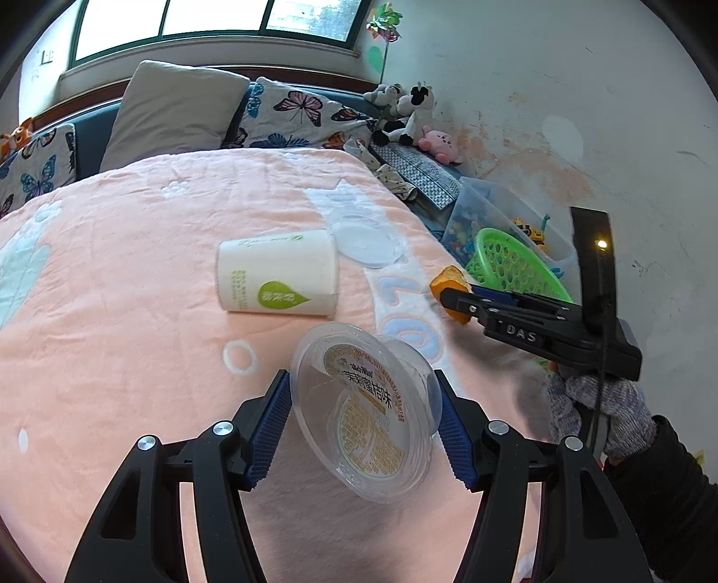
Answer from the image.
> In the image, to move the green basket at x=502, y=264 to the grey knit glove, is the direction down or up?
down
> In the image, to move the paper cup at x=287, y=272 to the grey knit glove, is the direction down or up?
down
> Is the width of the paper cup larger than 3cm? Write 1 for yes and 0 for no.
1
